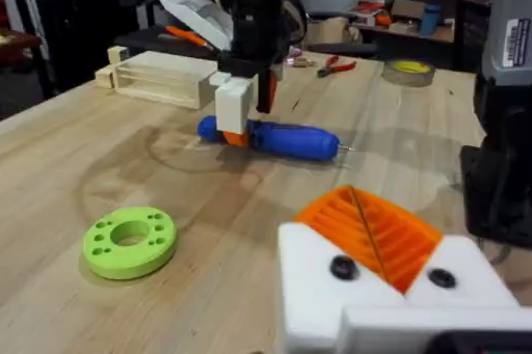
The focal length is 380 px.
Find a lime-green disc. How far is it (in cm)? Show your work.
Pixel: (131, 238)
Endpoints: (83, 243), (175, 243)
Span in pixels = 175 − 83 = 92 px
Real span ≈ 8.7 cm
Depth = focal length × real span ÷ span in pixels = 380 × 8.7 ÷ 92 = 35.9 cm
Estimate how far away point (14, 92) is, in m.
2.80
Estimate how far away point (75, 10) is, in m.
1.82
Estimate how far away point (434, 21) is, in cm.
189.6
